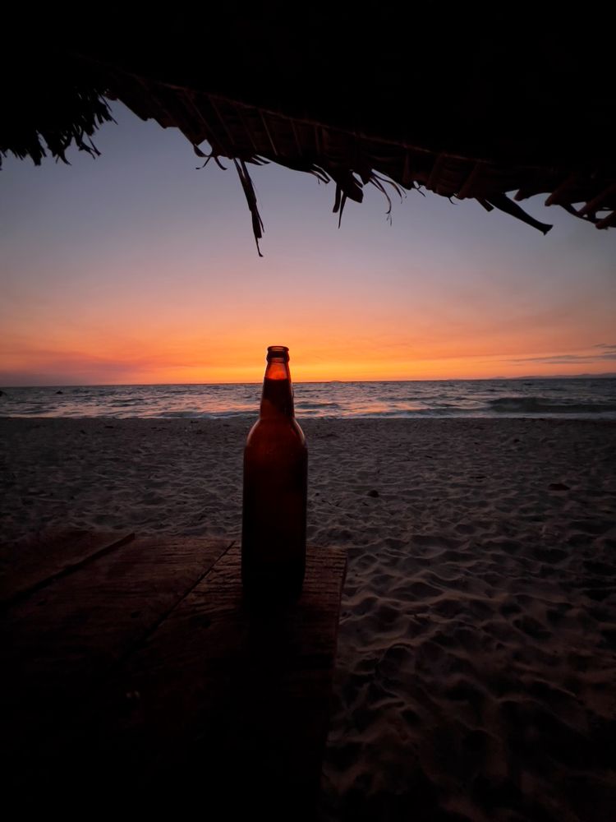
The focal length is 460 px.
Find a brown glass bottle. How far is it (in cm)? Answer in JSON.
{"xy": [273, 493], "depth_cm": 51.0}
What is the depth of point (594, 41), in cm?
40.3
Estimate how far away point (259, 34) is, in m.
0.433
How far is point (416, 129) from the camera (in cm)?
45.5
